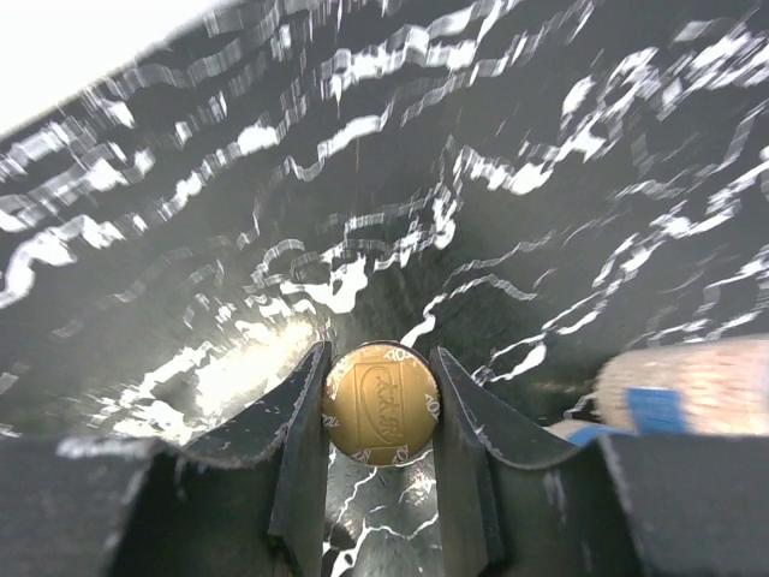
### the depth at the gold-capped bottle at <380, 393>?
108 mm.

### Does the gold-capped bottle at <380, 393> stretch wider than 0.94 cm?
Yes.

